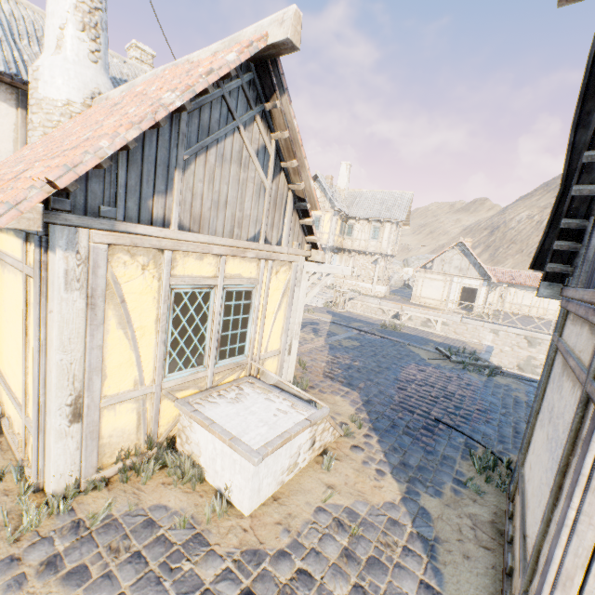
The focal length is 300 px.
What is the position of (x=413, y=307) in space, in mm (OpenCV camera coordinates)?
(9204, 776, 23656)

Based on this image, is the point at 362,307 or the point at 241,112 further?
the point at 362,307

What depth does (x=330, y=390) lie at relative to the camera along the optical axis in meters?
6.96

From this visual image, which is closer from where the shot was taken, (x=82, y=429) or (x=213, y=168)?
(x=82, y=429)

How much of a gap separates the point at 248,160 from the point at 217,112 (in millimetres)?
754

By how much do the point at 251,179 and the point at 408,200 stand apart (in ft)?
86.2

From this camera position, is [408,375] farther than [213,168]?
Yes

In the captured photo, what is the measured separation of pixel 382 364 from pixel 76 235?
27.6 ft

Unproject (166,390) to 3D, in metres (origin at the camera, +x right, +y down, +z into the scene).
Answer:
(-1.81, 1.28, 4.12)

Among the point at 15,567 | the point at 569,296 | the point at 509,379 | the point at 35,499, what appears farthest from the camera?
the point at 509,379

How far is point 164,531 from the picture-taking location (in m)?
3.13

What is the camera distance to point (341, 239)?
28.4 m

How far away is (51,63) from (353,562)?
10.3 metres

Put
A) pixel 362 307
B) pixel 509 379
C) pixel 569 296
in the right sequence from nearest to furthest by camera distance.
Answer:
pixel 569 296, pixel 509 379, pixel 362 307

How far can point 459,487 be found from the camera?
174 inches

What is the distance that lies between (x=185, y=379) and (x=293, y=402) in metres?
1.67

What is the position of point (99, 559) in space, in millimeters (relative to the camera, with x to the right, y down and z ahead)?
(-1860, 2452, 2787)

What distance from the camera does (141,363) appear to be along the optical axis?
3.74 meters

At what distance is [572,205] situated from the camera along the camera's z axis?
3832mm

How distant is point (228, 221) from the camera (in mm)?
4406

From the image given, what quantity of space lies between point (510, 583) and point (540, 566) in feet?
3.96

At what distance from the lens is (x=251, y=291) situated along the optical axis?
5.07 meters

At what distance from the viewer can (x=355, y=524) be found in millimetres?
3402
